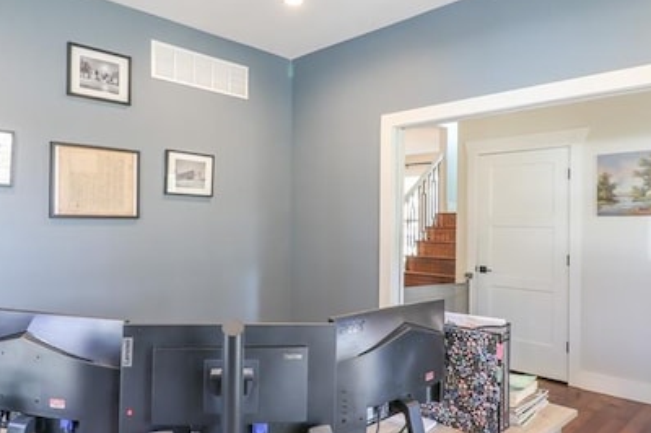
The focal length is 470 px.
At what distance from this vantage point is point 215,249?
334cm

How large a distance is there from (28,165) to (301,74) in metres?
2.16

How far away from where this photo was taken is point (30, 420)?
1.13 m

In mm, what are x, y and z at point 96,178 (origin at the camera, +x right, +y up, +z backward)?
(-1384, 228, -2707)

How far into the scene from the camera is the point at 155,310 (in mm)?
2979

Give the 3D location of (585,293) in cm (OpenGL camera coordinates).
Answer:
(214, -66, -418)

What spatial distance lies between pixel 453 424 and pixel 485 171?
348cm

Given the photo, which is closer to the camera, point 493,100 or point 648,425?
point 493,100

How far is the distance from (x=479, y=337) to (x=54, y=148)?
93.6 inches

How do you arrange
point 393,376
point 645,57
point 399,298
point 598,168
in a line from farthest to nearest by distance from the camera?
point 598,168 → point 399,298 → point 645,57 → point 393,376

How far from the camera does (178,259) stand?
3114mm

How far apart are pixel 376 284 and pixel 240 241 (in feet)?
3.45

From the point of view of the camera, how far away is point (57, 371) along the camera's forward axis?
109cm

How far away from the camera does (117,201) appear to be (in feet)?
9.19

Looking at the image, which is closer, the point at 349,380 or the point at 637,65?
the point at 349,380

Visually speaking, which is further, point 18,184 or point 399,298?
point 399,298

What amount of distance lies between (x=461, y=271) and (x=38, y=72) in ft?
13.1

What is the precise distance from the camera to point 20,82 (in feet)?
7.96

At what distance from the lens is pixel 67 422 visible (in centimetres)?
112

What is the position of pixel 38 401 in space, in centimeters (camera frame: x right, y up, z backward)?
(-72, -46, -109)

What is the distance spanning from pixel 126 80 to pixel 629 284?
4.03 m

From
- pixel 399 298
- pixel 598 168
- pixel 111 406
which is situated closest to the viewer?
pixel 111 406

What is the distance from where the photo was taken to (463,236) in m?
4.85
